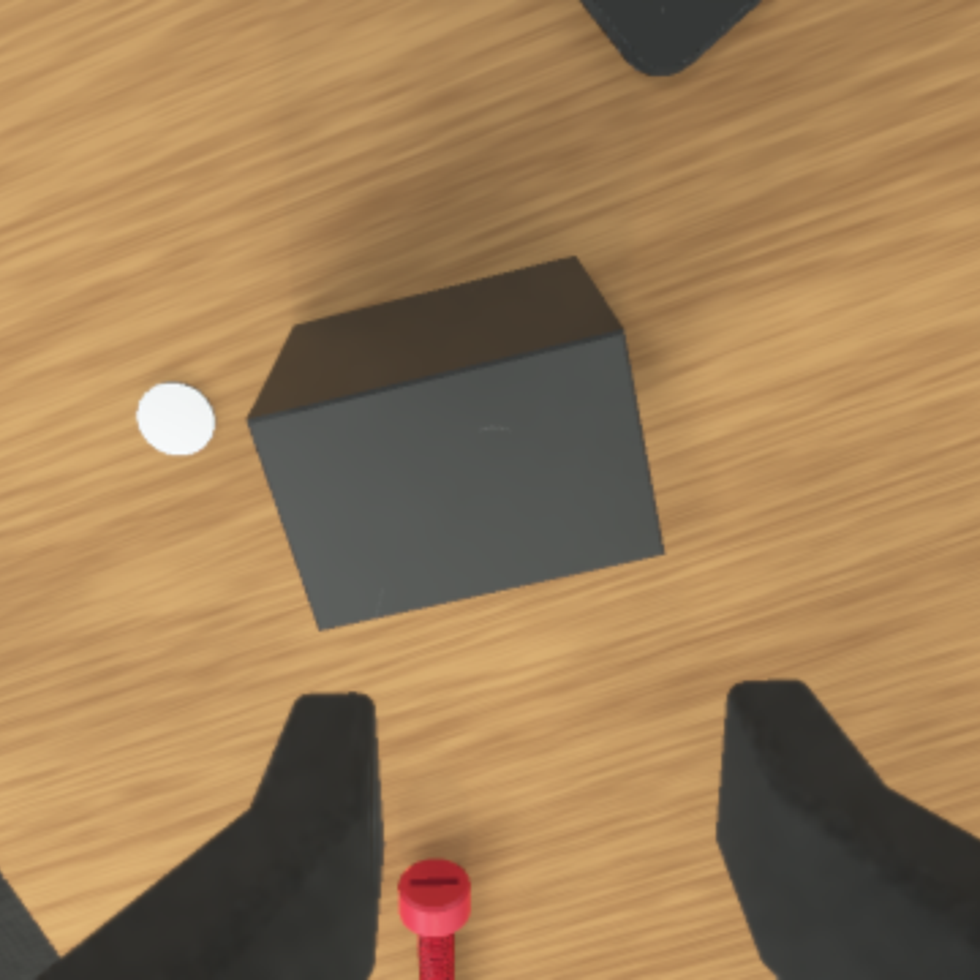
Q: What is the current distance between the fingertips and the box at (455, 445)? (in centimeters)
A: 9 cm
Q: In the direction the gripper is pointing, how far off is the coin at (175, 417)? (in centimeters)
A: 16 cm
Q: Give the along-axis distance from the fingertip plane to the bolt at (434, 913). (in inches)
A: 6 in
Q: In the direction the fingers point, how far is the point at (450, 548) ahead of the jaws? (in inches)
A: 3 in
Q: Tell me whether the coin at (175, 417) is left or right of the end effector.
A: Left
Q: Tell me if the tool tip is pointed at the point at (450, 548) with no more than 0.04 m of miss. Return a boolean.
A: True
